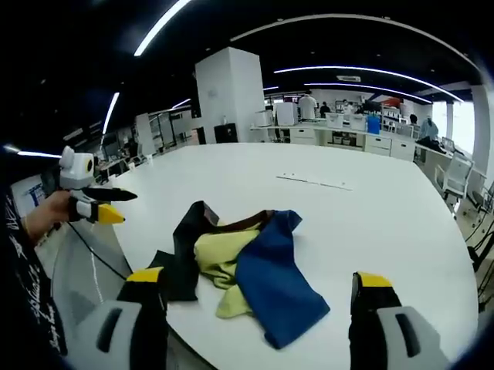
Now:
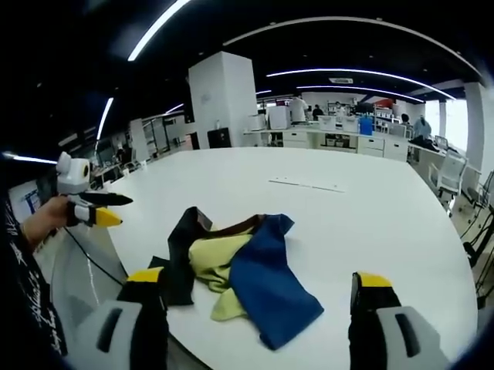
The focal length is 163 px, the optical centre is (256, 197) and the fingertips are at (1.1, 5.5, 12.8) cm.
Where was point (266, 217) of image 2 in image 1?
[274, 213]
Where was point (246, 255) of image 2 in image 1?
[253, 251]
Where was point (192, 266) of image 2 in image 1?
[197, 261]
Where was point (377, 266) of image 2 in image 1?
[381, 265]
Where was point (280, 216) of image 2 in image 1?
[288, 212]
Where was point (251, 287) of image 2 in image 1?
[257, 283]
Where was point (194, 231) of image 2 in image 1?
[200, 226]
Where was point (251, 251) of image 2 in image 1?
[258, 247]
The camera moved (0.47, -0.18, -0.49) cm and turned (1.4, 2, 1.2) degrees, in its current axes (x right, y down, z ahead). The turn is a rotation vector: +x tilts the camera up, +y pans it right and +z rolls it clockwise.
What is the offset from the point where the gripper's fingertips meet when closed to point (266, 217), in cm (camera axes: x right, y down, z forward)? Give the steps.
Same point in image 1: (274, 213)
Lens distortion: small
Corrected for the turn = (274, 213) rotated by (-1.4, -2, -1.2) degrees = (269, 217)
Shift in x = 269 − 266 = 3 px, too small to triangulate
Depth by eye ≈ 30.2 cm
Right of the camera ≈ 2.0 cm
Down from the camera ≈ 3.8 cm
From the fingertips = (right, down, depth) − fingertips = (2.0, 3.8, 30.2) − (1.1, 5.5, 12.8) = (0.9, -1.7, 17.4) cm
Between the fingers? no
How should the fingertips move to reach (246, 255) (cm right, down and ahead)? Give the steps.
Same point in image 1: (253, 251)
Lens distortion: small
Corrected for the turn = (253, 251) rotated by (-1.4, -2, -1.2) degrees = (248, 256)
Shift in x = 248 − 246 = 2 px, too small to triangulate
Depth by eye ≈ 27.0 cm
Right of the camera ≈ -1.6 cm
Down from the camera ≈ 10.1 cm
From the fingertips = (right, down, depth) − fingertips = (-1.6, 10.1, 27.0) − (1.1, 5.5, 12.8) = (-2.7, 4.6, 14.2) cm
Between the fingers? no
